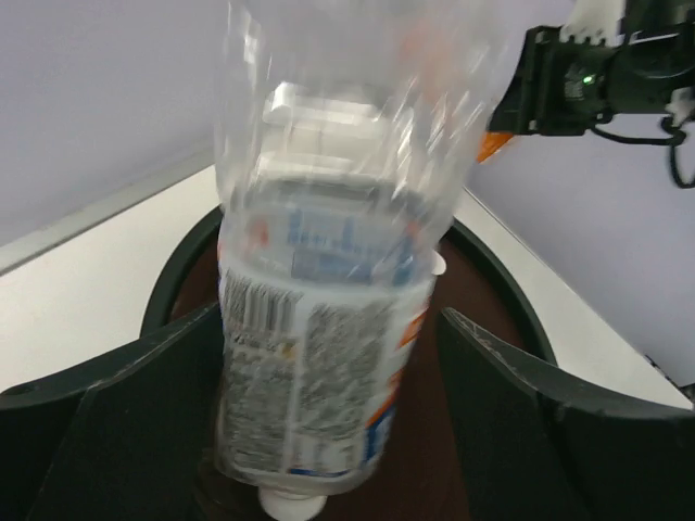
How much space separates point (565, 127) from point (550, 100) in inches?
1.36

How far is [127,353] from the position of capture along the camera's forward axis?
96 millimetres

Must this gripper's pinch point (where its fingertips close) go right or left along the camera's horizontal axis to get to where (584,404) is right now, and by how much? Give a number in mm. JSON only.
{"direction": "right", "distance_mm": 43}

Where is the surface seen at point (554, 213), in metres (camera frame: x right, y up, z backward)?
(0.325, 0.081, -0.660)

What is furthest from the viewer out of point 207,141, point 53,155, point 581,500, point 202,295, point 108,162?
point 207,141

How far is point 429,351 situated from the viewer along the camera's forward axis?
28.3 centimetres

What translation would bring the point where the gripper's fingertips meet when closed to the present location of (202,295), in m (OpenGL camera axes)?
(-0.056, 0.004, -0.033)

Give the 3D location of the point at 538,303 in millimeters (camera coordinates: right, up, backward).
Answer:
(273, -54, -602)

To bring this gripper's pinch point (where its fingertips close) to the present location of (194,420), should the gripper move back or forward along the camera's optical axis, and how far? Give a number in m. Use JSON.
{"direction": "back", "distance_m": 0.029}

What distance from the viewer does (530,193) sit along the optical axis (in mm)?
665

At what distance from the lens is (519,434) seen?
0.262 feet

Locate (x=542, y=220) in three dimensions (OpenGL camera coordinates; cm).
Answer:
(31.4, 7.1, -67.8)

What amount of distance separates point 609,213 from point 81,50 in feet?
2.141

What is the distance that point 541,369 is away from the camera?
90mm

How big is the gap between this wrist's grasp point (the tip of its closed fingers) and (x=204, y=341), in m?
0.043

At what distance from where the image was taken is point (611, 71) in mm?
346

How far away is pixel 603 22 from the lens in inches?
14.19

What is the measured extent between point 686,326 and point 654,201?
0.689ft

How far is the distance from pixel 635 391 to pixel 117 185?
0.712 m

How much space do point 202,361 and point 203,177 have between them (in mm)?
399

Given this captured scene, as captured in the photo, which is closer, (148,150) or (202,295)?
(202,295)

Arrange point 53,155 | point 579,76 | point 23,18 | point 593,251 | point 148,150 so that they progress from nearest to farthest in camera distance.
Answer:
1. point 23,18
2. point 53,155
3. point 579,76
4. point 148,150
5. point 593,251

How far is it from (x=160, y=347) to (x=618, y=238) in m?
0.688

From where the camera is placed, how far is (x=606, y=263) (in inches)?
25.67

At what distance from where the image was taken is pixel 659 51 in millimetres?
317

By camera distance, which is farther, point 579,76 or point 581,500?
point 579,76

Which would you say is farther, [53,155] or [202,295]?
[53,155]
